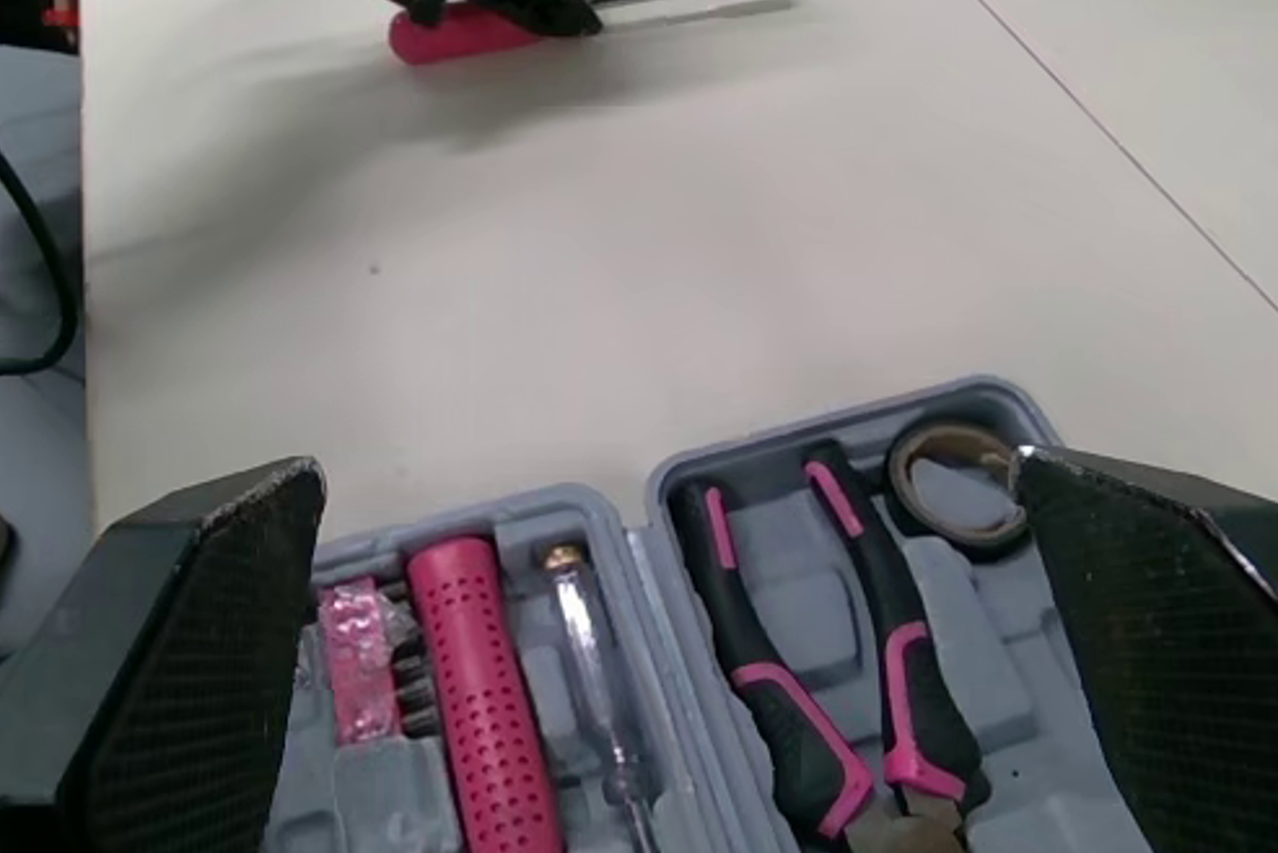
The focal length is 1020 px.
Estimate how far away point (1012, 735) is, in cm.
24.9
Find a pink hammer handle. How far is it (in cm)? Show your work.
Location: (506, 794)
Opposite edges: (449, 746), (535, 725)
Apparent size = sqrt((535 - 449)**2 + (746 - 725)**2) = 89 px
Physical size ~ 2.2 cm
Distance = focal length * physical size / apparent size = 1020 * 2.2 / 89 = 25.2 cm
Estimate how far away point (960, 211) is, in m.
0.374
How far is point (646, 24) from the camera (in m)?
0.452
